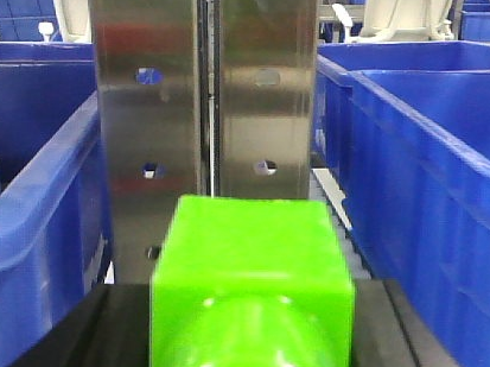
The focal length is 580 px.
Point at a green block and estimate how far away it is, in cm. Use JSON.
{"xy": [249, 350], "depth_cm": 7.9}
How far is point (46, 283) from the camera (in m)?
0.254
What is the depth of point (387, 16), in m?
1.993
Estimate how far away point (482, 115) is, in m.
0.658
